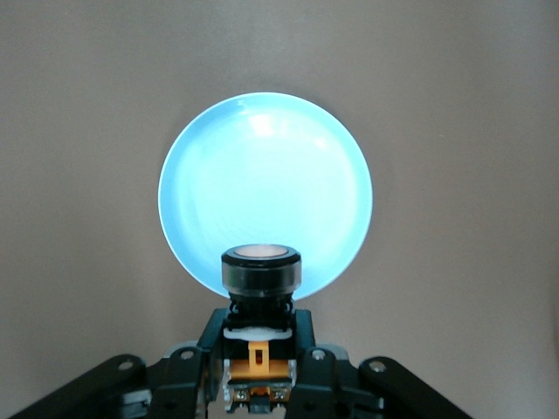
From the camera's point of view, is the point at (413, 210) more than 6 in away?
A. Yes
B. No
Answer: A
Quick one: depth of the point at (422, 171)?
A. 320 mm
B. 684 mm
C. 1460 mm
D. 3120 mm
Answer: A
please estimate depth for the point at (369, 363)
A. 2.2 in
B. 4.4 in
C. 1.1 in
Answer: B
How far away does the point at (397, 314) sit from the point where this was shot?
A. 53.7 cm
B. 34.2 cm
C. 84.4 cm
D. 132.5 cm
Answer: B
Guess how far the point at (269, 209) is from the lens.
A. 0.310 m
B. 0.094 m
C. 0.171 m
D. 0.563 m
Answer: A
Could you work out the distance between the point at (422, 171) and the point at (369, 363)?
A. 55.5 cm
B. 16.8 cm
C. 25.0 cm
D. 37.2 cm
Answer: C
